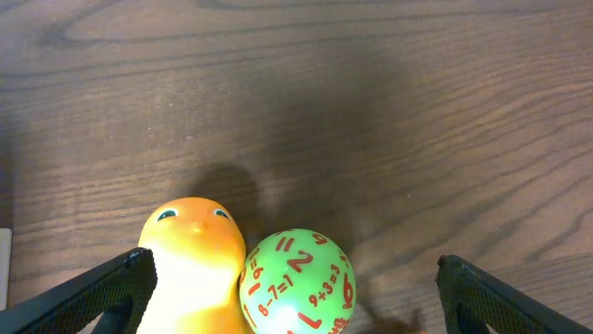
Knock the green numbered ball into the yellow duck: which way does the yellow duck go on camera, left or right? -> Left.
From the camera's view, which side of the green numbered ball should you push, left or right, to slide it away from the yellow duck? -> Left.
